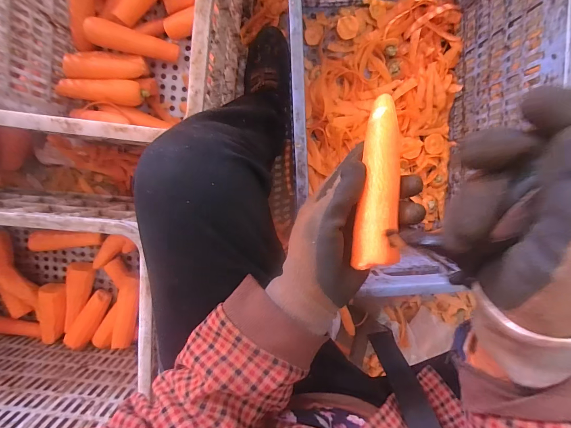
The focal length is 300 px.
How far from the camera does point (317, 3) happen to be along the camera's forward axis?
1.905ft

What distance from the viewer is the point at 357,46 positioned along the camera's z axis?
1.973 ft

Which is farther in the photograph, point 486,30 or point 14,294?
point 14,294

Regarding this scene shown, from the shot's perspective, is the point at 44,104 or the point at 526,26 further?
the point at 44,104

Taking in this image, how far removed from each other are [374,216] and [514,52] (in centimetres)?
41.5

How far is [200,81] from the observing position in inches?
13.95

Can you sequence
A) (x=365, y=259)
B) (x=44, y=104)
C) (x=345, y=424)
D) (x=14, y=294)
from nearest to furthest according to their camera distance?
(x=365, y=259), (x=345, y=424), (x=44, y=104), (x=14, y=294)

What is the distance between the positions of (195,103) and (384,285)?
336 millimetres

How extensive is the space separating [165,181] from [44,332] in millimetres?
637

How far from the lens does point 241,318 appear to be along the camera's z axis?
0.785 ft

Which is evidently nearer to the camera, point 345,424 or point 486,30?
point 345,424

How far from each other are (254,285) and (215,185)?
0.292 feet

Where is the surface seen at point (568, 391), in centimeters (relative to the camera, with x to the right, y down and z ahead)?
(17.7, 11.1, 18.8)

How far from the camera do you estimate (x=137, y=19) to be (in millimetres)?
555

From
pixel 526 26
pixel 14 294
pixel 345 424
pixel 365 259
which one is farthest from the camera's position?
pixel 14 294

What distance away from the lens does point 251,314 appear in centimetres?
24.0

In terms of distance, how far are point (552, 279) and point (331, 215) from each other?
0.131 metres

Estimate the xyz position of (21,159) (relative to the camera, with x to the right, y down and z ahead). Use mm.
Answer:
(-521, -108, 594)

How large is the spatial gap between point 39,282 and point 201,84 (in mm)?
606

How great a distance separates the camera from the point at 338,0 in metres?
0.571

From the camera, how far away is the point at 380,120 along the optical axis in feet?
0.827

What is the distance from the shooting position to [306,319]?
23.8cm

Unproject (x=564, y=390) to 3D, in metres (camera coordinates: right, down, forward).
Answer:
(0.174, 0.110, 0.188)
